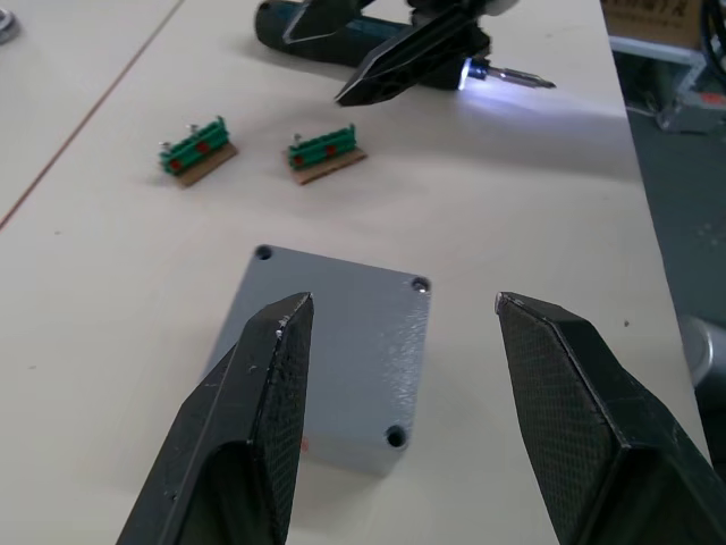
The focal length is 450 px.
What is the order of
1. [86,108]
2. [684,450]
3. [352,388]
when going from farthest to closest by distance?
[86,108] > [352,388] > [684,450]

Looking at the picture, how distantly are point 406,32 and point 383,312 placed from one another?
15.1cm

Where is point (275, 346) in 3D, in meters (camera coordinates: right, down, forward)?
(-0.014, 0.012, 0.070)

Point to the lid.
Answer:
(340, 341)

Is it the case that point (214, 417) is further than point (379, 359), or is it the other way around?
point (379, 359)

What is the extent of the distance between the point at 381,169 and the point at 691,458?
263 mm

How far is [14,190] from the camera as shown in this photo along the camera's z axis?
10.68 inches

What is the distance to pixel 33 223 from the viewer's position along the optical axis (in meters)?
0.259

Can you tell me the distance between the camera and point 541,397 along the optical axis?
76 millimetres

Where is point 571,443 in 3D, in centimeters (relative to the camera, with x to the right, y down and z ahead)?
(3.1, 2.5, 6.5)

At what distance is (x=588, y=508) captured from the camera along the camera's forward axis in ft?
0.200

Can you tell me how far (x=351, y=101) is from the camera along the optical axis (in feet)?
0.806

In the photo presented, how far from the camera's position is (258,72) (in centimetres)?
34.8

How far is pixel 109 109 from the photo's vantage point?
317 mm

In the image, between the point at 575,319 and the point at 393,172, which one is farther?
the point at 393,172

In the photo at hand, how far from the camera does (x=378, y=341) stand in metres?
0.169

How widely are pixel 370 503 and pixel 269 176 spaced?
19.9 cm

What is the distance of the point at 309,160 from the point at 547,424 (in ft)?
0.798
